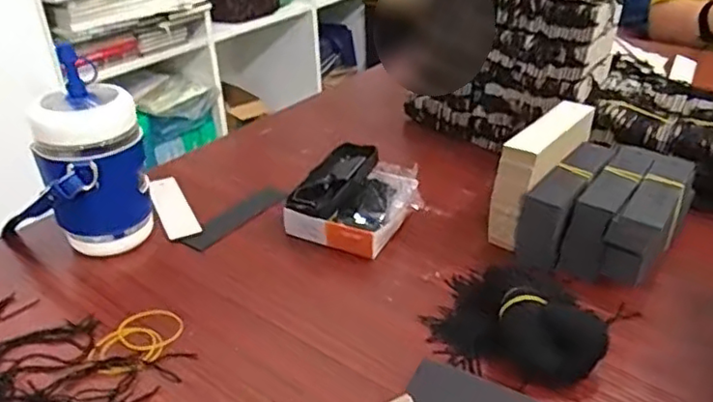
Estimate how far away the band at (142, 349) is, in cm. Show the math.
Opposite edges: (99, 372), (173, 312)
Real size ≈ 7.4 cm
Size in pixels = √((173 − 99)² + (372 − 312)²) = 95 px
Focal length ≈ 620 px
Depth = focal length × real size / size in pixels = 620 × 7.4 / 95 = 48.3 cm
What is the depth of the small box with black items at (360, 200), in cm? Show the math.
Opposite edges: (308, 173), (421, 206)
Real size ≈ 11.7 cm
Size in pixels = √((421 − 308)² + (206 − 173)²) = 118 px
Depth = focal length × real size / size in pixels = 620 × 11.7 / 118 = 61.5 cm
